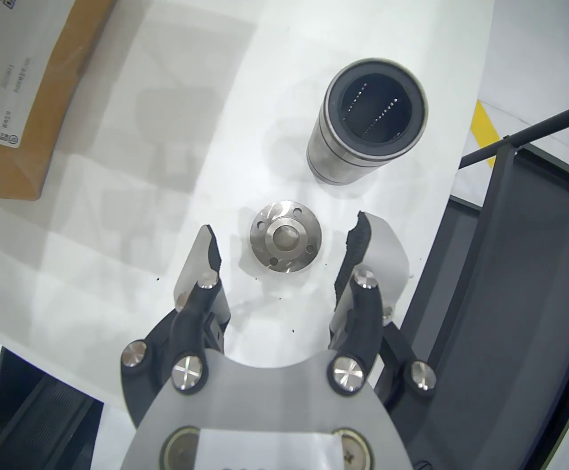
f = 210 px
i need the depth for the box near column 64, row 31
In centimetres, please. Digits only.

14

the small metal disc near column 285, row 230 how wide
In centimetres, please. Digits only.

6

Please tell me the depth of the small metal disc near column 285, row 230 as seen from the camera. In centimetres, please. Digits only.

17

